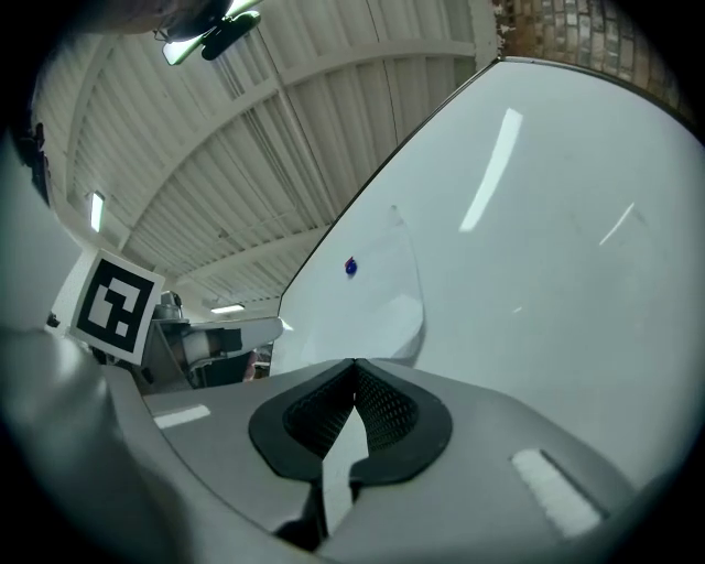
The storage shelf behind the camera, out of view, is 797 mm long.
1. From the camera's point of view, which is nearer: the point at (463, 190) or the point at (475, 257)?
the point at (475, 257)
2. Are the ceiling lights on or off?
They are on
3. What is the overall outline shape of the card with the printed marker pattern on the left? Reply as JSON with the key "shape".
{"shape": "square"}
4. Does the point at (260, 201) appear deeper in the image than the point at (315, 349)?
yes
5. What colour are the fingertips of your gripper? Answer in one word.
Black
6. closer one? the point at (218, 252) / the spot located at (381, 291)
the spot located at (381, 291)
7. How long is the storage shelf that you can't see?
The storage shelf is 797 mm long.
